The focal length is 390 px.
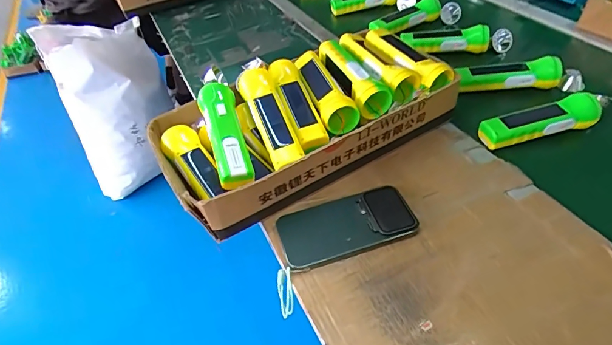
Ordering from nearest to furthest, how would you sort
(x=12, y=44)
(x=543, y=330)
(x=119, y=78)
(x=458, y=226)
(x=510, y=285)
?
(x=543, y=330) → (x=510, y=285) → (x=458, y=226) → (x=119, y=78) → (x=12, y=44)

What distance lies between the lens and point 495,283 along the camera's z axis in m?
0.413

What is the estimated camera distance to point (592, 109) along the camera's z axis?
0.561 metres

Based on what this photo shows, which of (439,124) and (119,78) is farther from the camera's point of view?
(119,78)

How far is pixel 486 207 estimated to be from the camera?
49.0 centimetres

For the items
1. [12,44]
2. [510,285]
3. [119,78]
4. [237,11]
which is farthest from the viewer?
[12,44]

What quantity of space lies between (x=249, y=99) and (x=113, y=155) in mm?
1104

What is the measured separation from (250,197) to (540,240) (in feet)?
1.115

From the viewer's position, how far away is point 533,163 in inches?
25.13

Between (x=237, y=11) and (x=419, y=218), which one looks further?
(x=237, y=11)

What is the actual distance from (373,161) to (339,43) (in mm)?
219

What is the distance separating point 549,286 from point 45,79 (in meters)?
2.533

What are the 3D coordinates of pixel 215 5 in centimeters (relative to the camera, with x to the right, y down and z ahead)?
(-24.2, -44.4, 103.9)

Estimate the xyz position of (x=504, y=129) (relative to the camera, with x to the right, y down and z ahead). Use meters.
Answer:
(0.285, -0.062, 0.559)

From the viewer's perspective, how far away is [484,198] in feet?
1.640

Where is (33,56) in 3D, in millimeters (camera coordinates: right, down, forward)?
(-1481, -628, 2117)

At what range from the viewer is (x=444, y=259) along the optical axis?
44.4cm

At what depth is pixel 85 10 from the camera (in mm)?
1428

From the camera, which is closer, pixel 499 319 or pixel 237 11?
pixel 499 319

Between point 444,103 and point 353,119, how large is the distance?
14.5cm

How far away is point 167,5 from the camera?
1.025 metres

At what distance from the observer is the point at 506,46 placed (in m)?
0.769

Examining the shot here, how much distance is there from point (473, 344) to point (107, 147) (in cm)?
139.6
